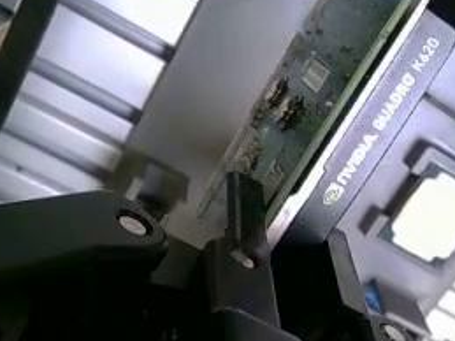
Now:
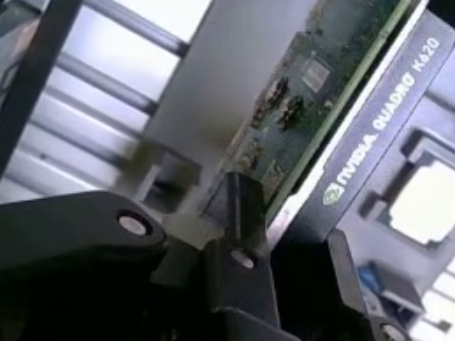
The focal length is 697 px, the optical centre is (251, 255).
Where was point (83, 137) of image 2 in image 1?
[61, 148]
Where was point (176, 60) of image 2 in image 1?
[161, 65]
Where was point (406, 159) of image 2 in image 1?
[410, 170]
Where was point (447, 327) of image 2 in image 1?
out of view
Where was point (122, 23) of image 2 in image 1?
[101, 24]
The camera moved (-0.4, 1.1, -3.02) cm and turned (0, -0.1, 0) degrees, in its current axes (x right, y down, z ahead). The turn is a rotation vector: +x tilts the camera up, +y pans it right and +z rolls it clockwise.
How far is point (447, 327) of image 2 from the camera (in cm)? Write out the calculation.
Match in image 1: out of view, so can't triangulate
Estimated depth ≈ 49.5 cm
